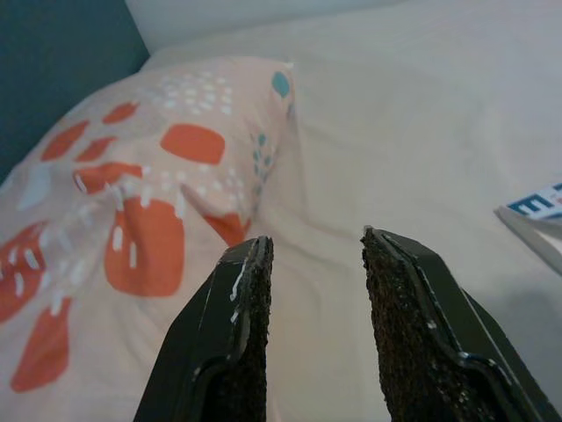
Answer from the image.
| pixel (x=107, y=143) depth (cm) | 34.9 |
| pixel (x=176, y=210) camera depth (cm) | 26.7 |
| pixel (x=57, y=165) depth estimate (cm) | 34.3 |
| depth to pixel (x=320, y=33) (cm) | 80.2 |
| dist pixel (x=199, y=210) to pixel (x=94, y=110) (cm) | 26.7 |
| line length pixel (x=320, y=33) to pixel (x=107, y=143) (cm) | 62.8 |
